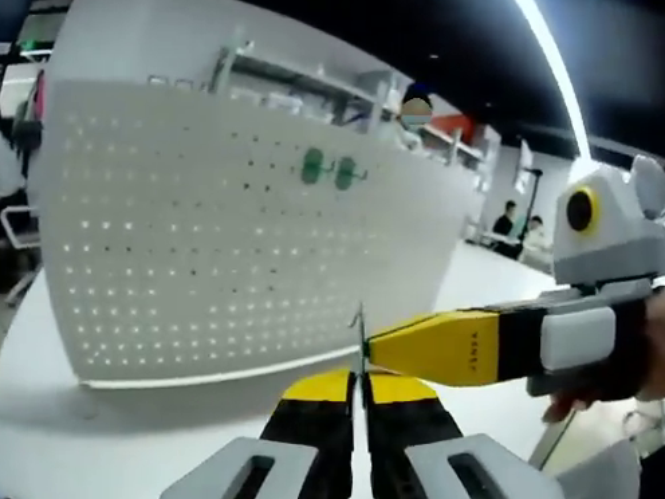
<question>Identify whichever of the spot at pixel <286, 85> and the spot at pixel <232, 268> lies farther from the camera.</question>
<answer>The spot at pixel <286, 85> is further.</answer>
<question>The spot at pixel <476, 55> closer than 5 ft to the lens?</question>
<answer>no</answer>
<question>camera to the spot at pixel <333, 54> distance pls
In feet, please.</question>
<answer>The camera is 8.8 ft from the spot at pixel <333, 54>.</answer>
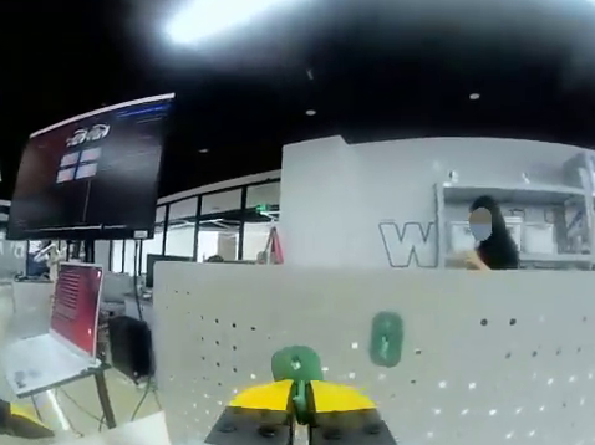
<question>Identify whichever of the spot at pixel <477, 111> and the spot at pixel <293, 131> lies farther from the camera.</question>
<answer>The spot at pixel <293, 131> is further.</answer>
<question>The spot at pixel <388, 152> closer than 13 ft to the lens?</question>
<answer>yes</answer>
<question>camera to the spot at pixel <428, 195> distance pls
In feet, please.</question>
<answer>The camera is 8.1 ft from the spot at pixel <428, 195>.</answer>
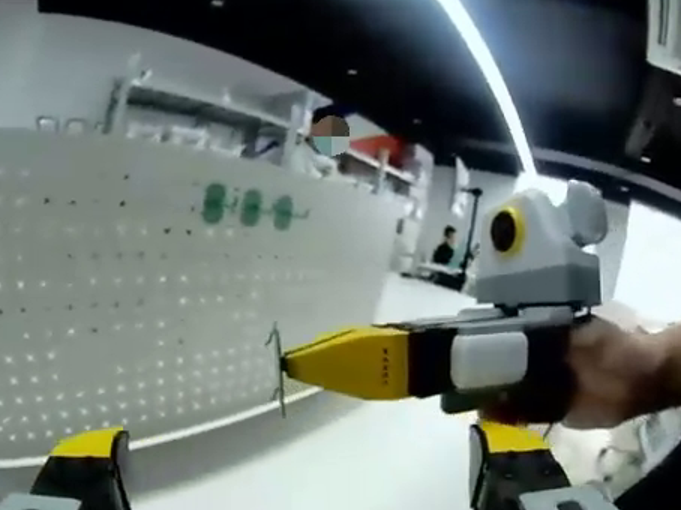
<question>Identify whichever of the spot at pixel <386, 30> and the spot at pixel <383, 492> lies farther from the camera.</question>
<answer>The spot at pixel <386, 30> is further.</answer>
<question>The spot at pixel <216, 476> closer than 2 ft to the lens?</question>
<answer>yes</answer>
<question>camera to the spot at pixel <392, 339> distance pls
In feet, please.</question>
<answer>The camera is 0.4 ft from the spot at pixel <392, 339>.</answer>
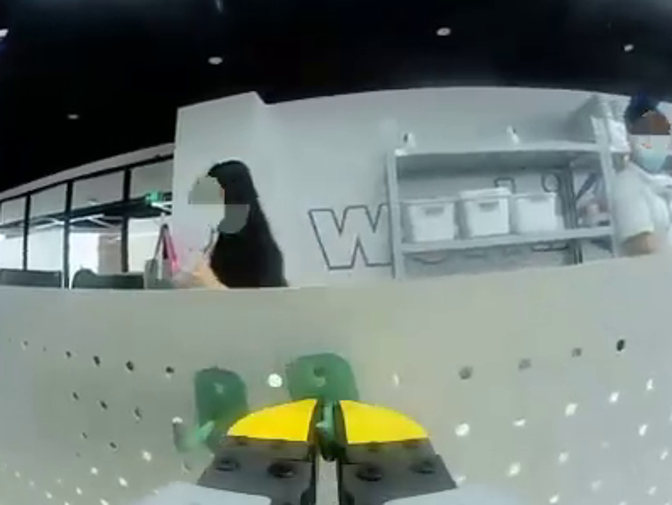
<question>Identify whichever of the spot at pixel <598, 309> and the spot at pixel <298, 103> lies farther from the camera.</question>
<answer>The spot at pixel <298, 103> is further.</answer>
<question>The spot at pixel <536, 465> closer than 0.2 ft to the lens?</question>
<answer>no</answer>
<question>camera to the spot at pixel <421, 119> distance pls
In feet, please.</question>
<answer>The camera is 8.7 ft from the spot at pixel <421, 119>.</answer>
